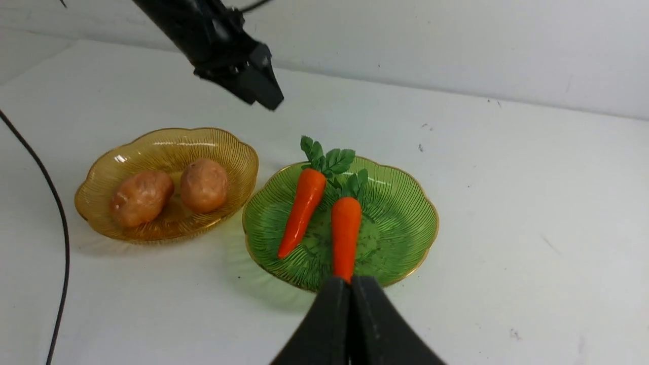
- How far is the tan potato near column 143, row 194 from me, looking through this camera?
- 21.7 in
- width of the amber plate near column 163, row 151?
- 8.8 in
- So how far is the tan potato near column 143, row 194 from the amber plate near column 163, row 151?
- 4.5 in
- Could you tell me how long the tan potato near column 143, row 194 is in the real world?
- 3.2 in
- So how far away from us is the green plate near column 399, row 224 in this picture?
- 22.7 in
- For this image, determine the depth of the amber plate near column 163, row 151.
- 25.5 in
- How much is the width of the tan potato near column 143, row 194?
- 2.2 in
